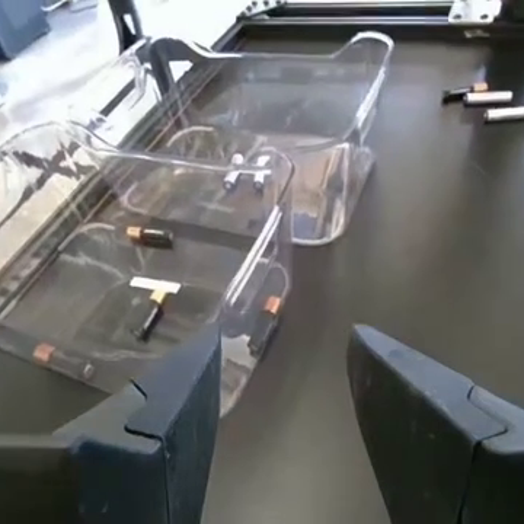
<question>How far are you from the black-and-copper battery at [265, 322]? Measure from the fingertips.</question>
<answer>22.6 cm</answer>
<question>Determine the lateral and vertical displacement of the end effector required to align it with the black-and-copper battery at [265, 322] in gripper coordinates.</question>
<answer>0.5 cm right; 9.6 cm down</answer>
